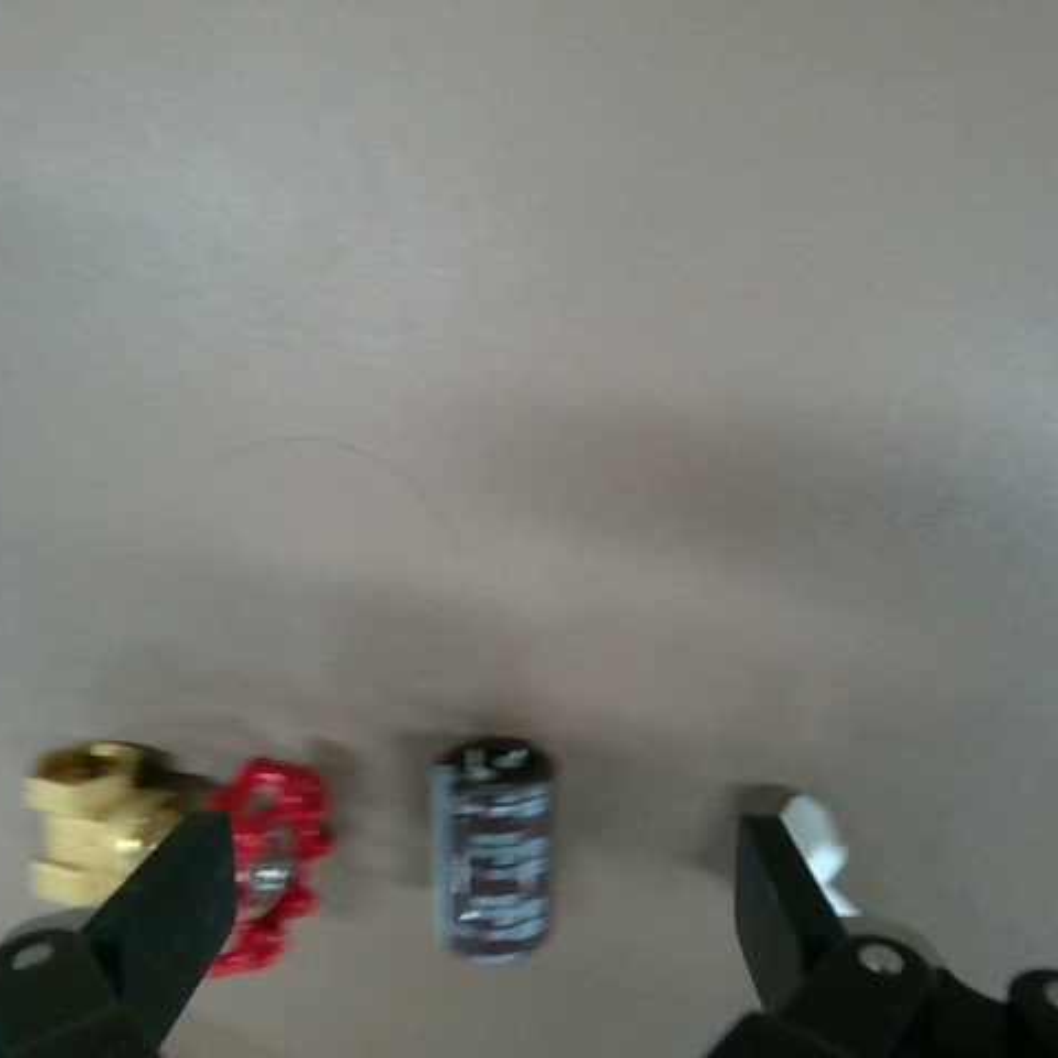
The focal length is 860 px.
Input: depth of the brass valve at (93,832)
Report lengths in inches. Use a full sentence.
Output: The brass valve at (93,832) appears at a camera distance of 8.2 in.
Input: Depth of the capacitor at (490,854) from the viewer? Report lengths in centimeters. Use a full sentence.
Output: The capacitor at (490,854) lies at roughly 20.0 cm from the camera.
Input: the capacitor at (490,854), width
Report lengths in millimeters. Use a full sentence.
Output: The breadth of the capacitor at (490,854) is about 29 mm.
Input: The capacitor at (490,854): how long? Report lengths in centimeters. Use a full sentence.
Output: A ruler laid along the capacitor at (490,854) would read about 5.3 cm.
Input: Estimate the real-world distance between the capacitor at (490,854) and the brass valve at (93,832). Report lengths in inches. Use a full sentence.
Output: From the capacitor at (490,854) to the brass valve at (93,832) it is 3.9 in.
